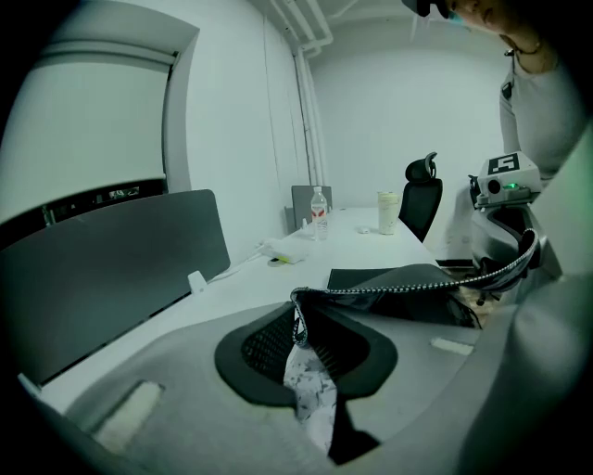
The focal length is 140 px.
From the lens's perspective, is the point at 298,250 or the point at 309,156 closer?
the point at 298,250

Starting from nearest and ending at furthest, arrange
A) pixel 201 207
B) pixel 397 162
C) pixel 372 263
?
pixel 201 207
pixel 372 263
pixel 397 162

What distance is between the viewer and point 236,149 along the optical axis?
19.41 inches

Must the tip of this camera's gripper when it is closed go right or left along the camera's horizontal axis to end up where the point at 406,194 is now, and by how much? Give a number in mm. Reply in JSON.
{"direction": "right", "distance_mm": 792}

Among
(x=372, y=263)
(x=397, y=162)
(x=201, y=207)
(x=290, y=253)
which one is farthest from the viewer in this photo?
(x=397, y=162)

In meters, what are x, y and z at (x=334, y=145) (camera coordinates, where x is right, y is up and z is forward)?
(0.382, 0.936, 1.298)

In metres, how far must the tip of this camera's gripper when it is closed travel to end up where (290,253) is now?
0.326

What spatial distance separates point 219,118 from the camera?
1.283 ft

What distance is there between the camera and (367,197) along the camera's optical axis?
4.444ft

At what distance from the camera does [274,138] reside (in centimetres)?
73.0

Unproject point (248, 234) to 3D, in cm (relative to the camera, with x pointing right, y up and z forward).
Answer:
(-21.3, 0.1, 58.0)

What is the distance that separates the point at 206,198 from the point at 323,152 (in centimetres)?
132.7

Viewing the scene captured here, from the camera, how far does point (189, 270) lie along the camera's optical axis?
28.2 cm

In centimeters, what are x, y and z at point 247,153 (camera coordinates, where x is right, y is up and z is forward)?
(-22.5, 36.0, 55.2)

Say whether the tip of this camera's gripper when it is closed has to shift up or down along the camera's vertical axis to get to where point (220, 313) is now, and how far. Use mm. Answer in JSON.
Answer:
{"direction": "down", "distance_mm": 106}

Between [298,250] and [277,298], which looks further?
[298,250]

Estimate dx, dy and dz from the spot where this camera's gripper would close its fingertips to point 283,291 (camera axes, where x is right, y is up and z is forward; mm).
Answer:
(-40, -75, 190)

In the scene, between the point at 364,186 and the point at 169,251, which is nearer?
the point at 169,251

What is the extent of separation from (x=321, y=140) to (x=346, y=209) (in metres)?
0.762

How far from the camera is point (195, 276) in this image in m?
0.291

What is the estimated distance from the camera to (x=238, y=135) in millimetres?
491

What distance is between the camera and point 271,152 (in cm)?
70.8

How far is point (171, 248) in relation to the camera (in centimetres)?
24.6

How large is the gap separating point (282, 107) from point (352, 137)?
0.807 metres

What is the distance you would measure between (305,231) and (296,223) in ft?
0.213

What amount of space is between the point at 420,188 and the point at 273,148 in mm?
905

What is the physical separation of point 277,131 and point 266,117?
12.1cm
